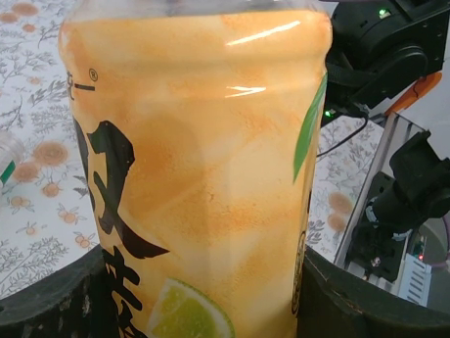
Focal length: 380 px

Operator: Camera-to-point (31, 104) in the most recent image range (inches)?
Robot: 20.1
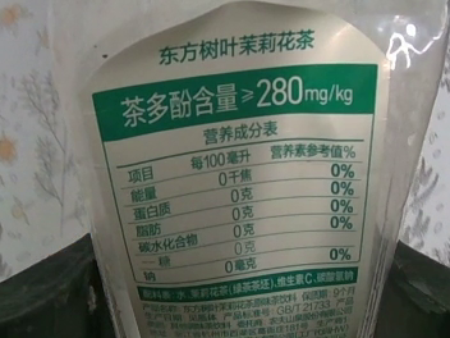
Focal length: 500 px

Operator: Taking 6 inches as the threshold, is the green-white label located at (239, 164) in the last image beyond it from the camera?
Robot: no
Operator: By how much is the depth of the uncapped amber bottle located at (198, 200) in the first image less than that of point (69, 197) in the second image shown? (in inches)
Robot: 11.9
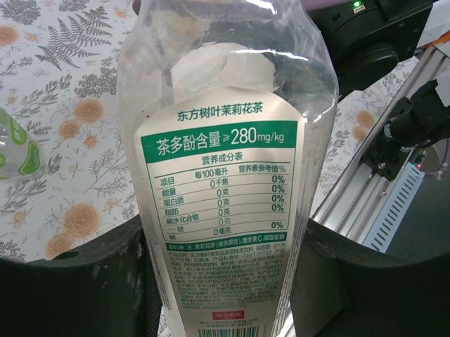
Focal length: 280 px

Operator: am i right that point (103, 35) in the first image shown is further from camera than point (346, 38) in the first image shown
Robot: no
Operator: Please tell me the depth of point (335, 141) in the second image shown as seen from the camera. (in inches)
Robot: 3.2
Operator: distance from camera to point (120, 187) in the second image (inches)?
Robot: 3.3
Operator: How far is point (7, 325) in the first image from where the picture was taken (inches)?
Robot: 2.2
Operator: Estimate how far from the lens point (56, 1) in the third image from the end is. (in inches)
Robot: 27.1
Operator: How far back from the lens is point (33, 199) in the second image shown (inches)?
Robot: 15.3
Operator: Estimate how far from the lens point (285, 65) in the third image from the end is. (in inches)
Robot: 2.9
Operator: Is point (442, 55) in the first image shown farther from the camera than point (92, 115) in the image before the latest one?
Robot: yes
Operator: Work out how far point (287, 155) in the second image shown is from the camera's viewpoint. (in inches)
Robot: 3.2
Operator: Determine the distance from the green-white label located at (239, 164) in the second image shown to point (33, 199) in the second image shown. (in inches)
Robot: 13.5
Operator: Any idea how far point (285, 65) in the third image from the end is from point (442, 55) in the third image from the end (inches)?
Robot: 11.0
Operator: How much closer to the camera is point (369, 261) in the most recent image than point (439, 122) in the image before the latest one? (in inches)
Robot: 9.9
